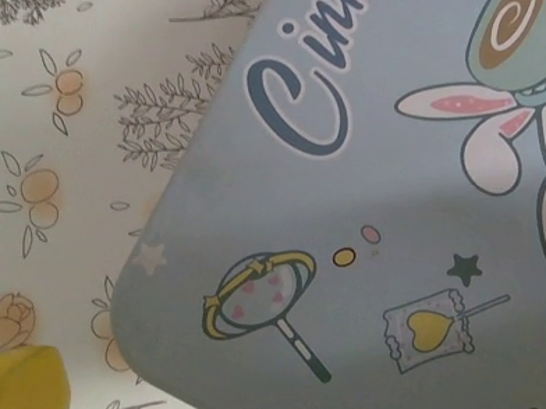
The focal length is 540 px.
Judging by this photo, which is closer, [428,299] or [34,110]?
[428,299]

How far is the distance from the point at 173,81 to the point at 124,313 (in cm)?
10.6

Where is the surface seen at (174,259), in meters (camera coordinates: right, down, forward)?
(-0.018, 0.010, 0.103)

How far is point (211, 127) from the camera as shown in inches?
4.22

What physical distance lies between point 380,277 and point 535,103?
47 millimetres

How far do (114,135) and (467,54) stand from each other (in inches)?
4.87

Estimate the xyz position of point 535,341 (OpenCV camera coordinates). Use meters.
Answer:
(0.049, 0.026, 0.099)

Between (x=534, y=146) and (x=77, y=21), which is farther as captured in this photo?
(x=77, y=21)

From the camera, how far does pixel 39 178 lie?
0.616 feet

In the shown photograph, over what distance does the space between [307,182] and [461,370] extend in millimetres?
46

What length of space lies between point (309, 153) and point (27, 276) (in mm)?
121

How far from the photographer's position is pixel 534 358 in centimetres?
9.9

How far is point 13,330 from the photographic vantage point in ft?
0.59

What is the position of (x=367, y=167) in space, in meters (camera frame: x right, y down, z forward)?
(0.018, -0.007, 0.104)

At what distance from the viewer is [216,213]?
0.11 meters

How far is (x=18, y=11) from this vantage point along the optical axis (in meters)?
0.20

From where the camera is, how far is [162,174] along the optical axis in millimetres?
183

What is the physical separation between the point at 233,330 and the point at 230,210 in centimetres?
2.2

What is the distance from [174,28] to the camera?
19.0 centimetres

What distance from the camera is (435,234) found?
103mm

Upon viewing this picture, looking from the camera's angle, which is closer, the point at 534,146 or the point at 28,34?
the point at 534,146
